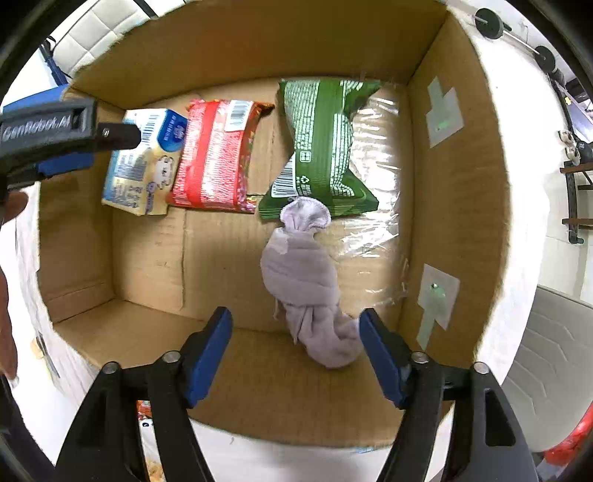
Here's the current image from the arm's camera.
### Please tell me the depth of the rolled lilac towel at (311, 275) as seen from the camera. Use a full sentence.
The rolled lilac towel at (311, 275) lies at roughly 14 cm from the camera.

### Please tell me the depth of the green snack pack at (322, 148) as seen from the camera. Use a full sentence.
The green snack pack at (322, 148) lies at roughly 13 cm from the camera.

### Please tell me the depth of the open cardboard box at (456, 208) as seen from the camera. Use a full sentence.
The open cardboard box at (456, 208) lies at roughly 11 cm from the camera.

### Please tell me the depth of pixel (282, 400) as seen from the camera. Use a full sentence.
Pixel (282, 400) lies at roughly 11 cm from the camera.

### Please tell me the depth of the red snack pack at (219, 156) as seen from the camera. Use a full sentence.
The red snack pack at (219, 156) lies at roughly 15 cm from the camera.

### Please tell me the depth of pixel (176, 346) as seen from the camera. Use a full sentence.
Pixel (176, 346) lies at roughly 15 cm from the camera.

